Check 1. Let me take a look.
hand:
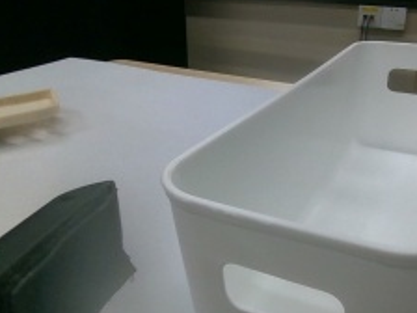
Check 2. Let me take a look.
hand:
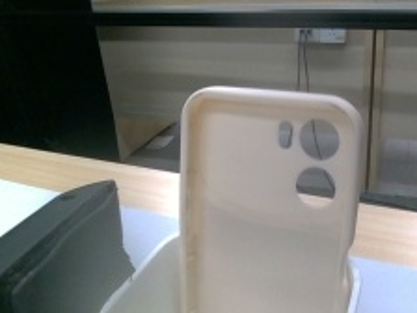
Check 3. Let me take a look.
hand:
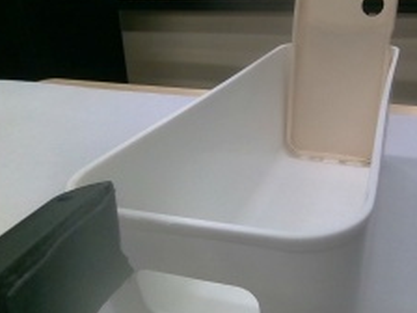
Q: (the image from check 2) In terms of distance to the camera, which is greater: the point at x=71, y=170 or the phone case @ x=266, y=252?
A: point at x=71, y=170
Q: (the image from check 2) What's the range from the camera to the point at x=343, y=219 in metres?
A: 0.165
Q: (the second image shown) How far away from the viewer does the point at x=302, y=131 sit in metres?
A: 0.168
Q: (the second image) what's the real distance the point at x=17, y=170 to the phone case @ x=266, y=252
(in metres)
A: 0.474
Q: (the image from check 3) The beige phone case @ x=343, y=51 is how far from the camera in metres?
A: 0.323
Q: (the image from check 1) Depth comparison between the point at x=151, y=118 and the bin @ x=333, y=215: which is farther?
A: point at x=151, y=118
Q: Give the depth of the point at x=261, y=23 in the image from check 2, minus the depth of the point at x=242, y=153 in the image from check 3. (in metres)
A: 0.751
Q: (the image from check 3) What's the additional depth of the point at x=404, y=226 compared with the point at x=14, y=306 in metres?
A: 0.191
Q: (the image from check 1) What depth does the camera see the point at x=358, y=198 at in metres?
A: 0.281
